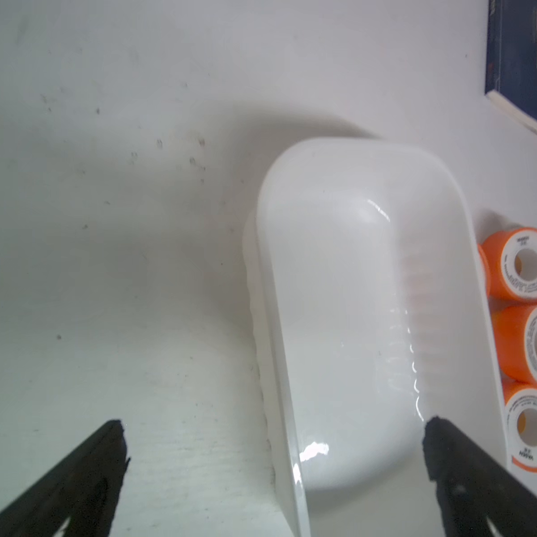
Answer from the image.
The orange sealing tape spool near (524, 260): still ahead of the fingertips after they advance 50 centimeters in the direction they face? Answer: No
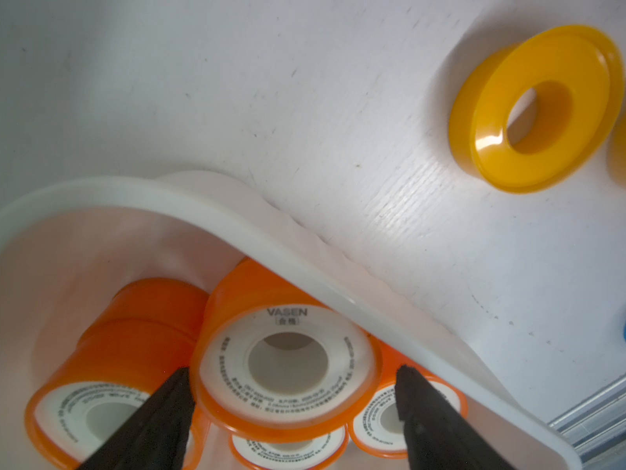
The orange sealing tape spool near (567, 64): still ahead of the fingertips after they advance 9 centimeters in the direction they face? Answer: No
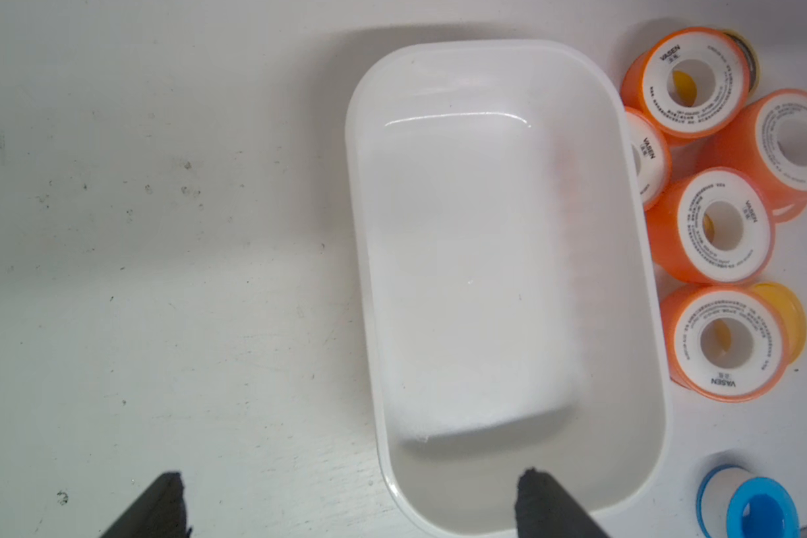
The orange sealing tape spool near (710, 226): still ahead of the fingertips after they advance 30 centimeters in the direction they face? Answer: No
